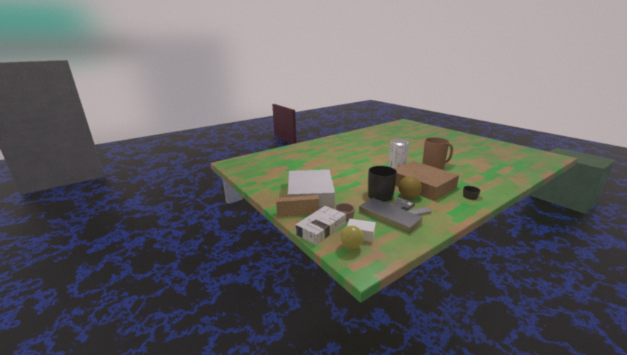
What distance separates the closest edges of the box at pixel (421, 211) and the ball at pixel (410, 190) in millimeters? Approximately 56 millimeters
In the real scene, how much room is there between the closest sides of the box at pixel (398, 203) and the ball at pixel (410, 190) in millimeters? Approximately 11 millimeters
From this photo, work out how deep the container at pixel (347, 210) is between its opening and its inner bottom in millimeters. Approximately 22 millimeters
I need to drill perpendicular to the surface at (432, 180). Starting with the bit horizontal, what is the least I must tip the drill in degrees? Approximately 90°
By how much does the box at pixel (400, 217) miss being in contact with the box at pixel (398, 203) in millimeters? Approximately 8 millimeters
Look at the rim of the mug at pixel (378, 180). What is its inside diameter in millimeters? Approximately 84 millimeters
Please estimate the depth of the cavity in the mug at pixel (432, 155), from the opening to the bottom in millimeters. Approximately 111 millimeters
